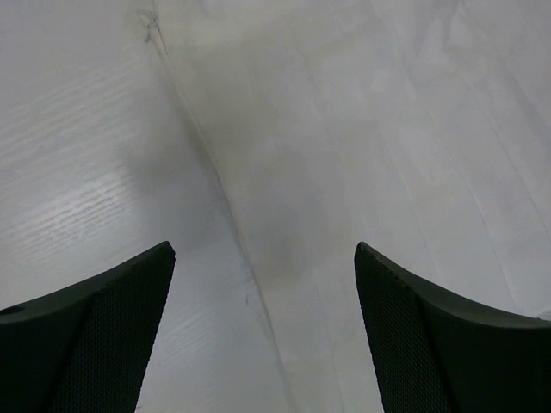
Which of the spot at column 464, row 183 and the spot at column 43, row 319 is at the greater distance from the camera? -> the spot at column 464, row 183
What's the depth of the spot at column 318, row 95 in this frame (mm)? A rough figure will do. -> 247 mm
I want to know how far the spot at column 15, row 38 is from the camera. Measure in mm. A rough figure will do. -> 193 mm
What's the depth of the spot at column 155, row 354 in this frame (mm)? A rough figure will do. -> 248 mm
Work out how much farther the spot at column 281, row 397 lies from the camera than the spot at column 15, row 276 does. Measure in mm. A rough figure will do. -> 71 mm
